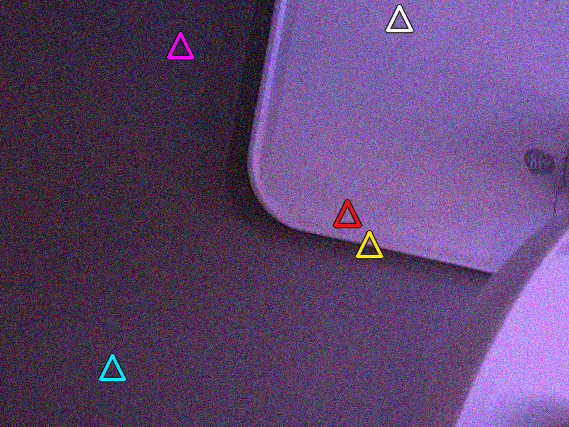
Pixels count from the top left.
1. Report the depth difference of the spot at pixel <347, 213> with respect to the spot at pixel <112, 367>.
~1.9 inches
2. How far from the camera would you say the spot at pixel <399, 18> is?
~14.7 inches
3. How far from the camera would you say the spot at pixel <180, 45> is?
~12.8 inches
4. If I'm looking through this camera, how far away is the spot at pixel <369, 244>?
~14.0 inches
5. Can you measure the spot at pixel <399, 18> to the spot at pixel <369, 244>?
~5.3 inches
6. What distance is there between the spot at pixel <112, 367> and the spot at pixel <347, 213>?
~5.8 inches
